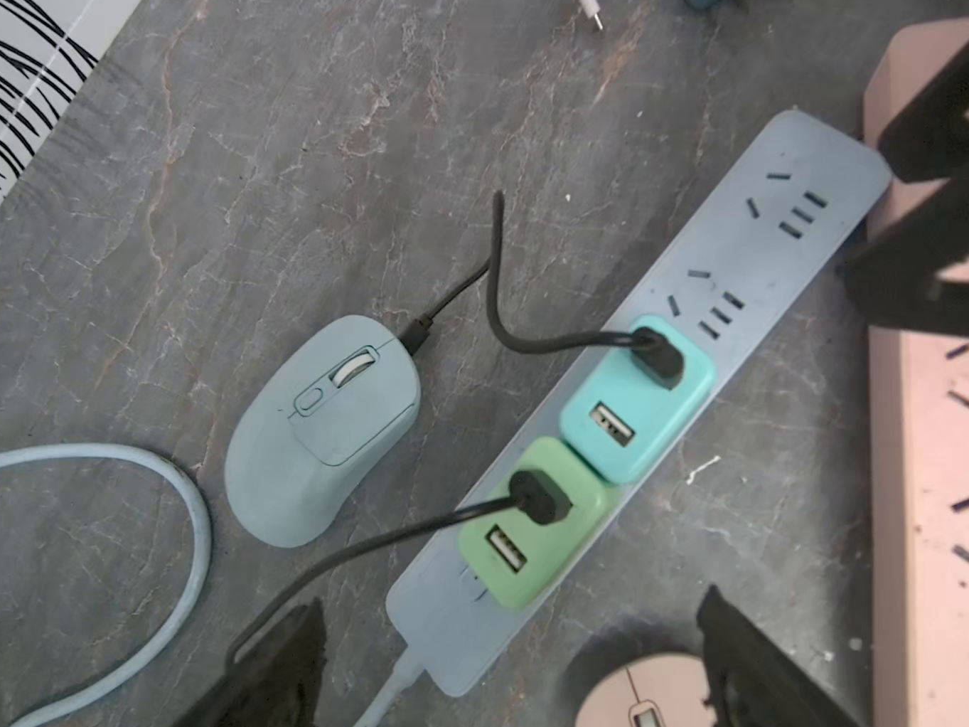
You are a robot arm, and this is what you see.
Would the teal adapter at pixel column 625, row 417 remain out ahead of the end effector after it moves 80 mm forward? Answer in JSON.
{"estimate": false}
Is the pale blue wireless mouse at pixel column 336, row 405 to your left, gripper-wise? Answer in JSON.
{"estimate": true}
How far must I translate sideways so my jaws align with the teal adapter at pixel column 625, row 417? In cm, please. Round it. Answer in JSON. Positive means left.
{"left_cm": -3}
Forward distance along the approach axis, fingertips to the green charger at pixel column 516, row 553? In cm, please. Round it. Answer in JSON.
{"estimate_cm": 3}
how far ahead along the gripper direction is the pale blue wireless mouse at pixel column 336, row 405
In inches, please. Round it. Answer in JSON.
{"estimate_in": 4}
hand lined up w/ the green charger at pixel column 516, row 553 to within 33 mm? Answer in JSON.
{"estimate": true}
